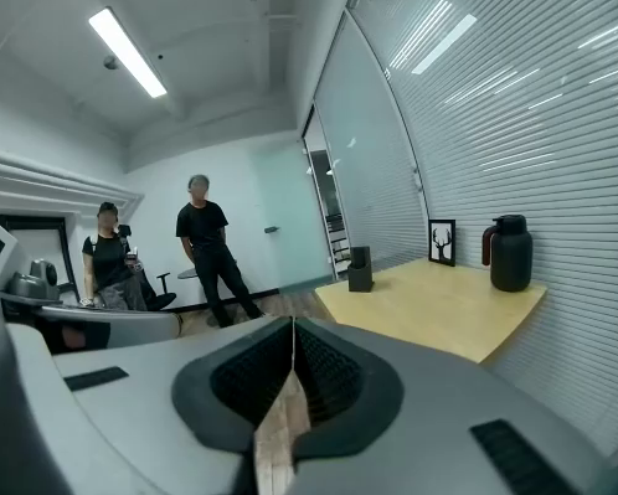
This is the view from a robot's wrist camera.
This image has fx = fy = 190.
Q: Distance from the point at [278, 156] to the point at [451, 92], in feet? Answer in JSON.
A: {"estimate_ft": 8.4}
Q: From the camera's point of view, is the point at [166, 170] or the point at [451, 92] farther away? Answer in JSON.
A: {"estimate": "point at [166, 170]"}
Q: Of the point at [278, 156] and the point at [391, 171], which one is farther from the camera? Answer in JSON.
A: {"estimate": "point at [278, 156]"}
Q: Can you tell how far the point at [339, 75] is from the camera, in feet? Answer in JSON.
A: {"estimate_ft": 3.6}
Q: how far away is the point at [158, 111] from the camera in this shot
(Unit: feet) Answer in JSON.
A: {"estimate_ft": 7.0}
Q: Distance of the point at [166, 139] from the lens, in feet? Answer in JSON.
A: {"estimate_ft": 7.7}
